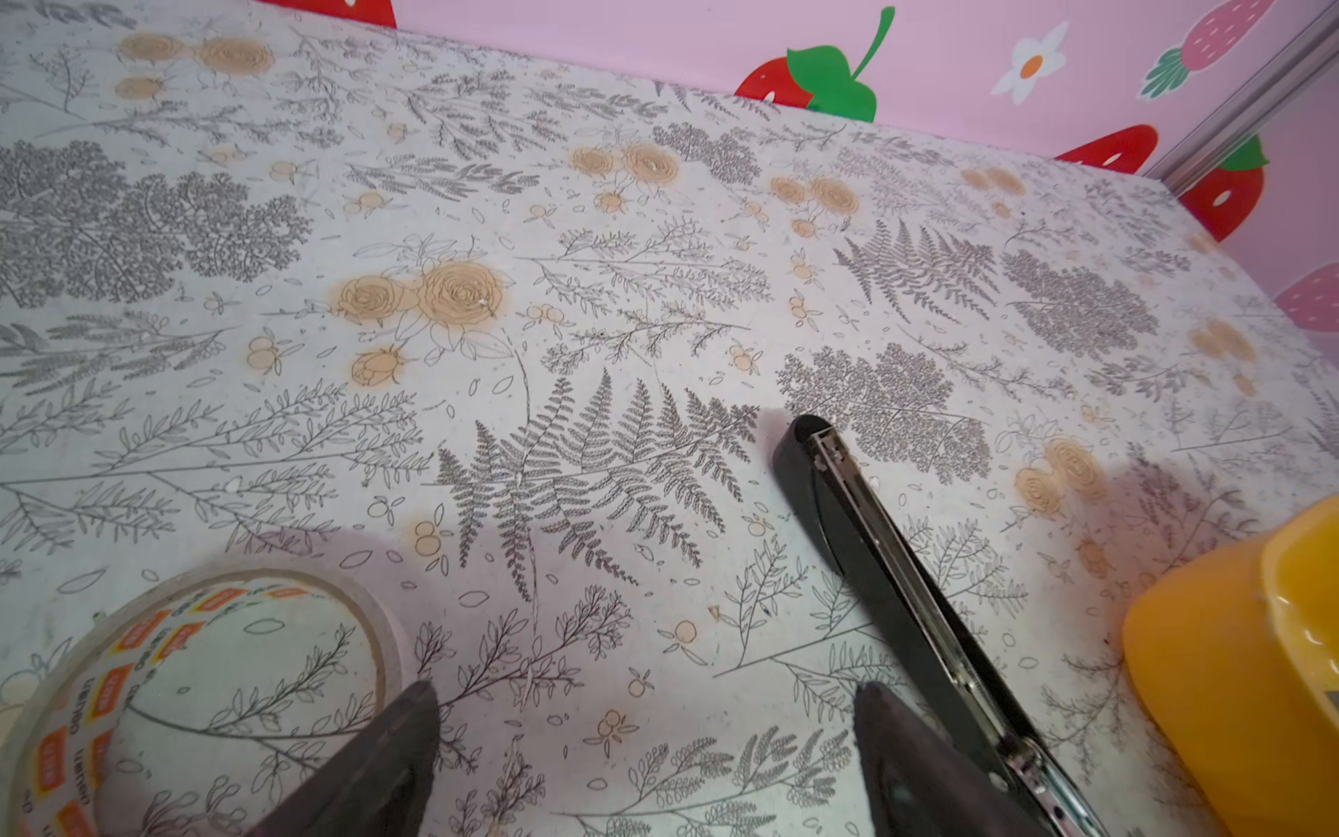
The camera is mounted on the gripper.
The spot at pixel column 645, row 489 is 0.0 centimetres above the table.
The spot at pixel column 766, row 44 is 2.4 centimetres above the table.
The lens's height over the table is 19.3 centimetres.
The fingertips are 8.9 centimetres off the table.
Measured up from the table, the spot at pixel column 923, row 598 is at 3.0 centimetres.
